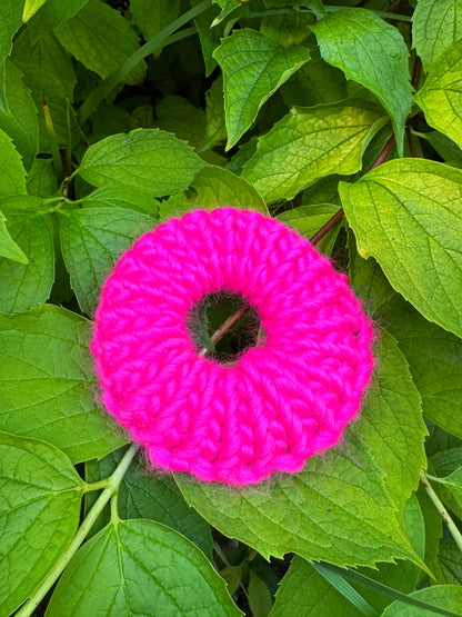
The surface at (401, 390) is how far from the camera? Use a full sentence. The range from the camera to the surface at (401, 390) is 0.403m.
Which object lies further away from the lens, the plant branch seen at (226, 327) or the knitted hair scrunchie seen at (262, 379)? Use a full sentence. In this photo, of the plant branch seen at (226, 327) and the knitted hair scrunchie seen at (262, 379), the more distant one is the plant branch.
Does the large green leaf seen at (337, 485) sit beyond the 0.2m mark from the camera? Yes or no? Yes.
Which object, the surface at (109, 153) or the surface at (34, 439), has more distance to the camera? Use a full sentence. Of the surface at (109, 153) and the surface at (34, 439), the one sitting further away is the surface at (109, 153).
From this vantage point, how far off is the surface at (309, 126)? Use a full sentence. The surface at (309, 126) is at a depth of 0.442m.
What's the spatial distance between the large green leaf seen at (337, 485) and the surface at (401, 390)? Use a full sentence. Going straight from the large green leaf seen at (337, 485) to the surface at (401, 390) covers 0.055m.
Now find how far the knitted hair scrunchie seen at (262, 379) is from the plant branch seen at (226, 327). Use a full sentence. As the crow flies, the plant branch seen at (226, 327) to the knitted hair scrunchie seen at (262, 379) is 0.060m.
